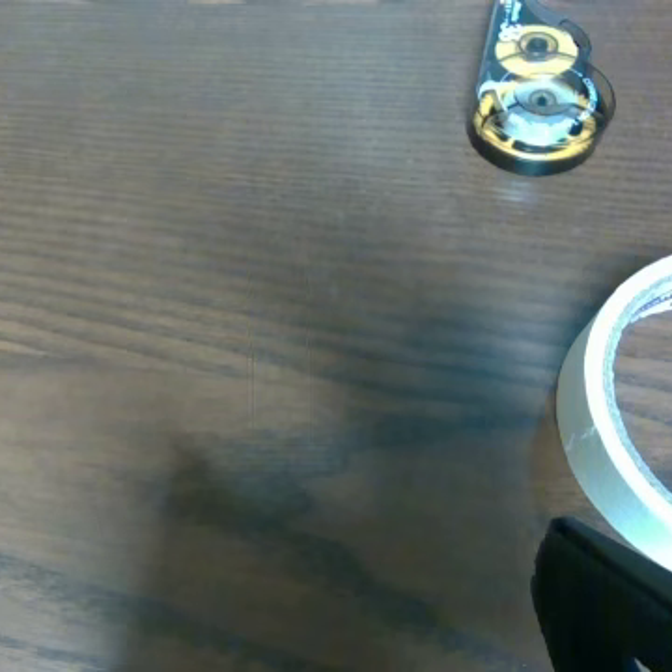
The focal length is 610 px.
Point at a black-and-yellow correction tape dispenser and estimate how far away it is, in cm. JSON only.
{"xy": [542, 92], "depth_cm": 21.3}
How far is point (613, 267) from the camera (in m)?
0.20
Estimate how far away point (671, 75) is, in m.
0.23
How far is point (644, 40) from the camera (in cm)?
23.4
